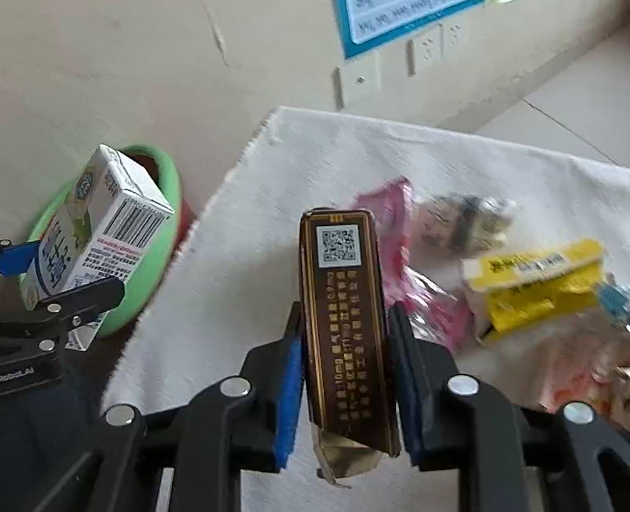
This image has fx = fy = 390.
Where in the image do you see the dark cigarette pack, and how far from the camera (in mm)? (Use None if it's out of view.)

(345, 319), 107mm

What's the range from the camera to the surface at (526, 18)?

759mm, roughly.

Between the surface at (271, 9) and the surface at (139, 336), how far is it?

My estimate is 442mm.

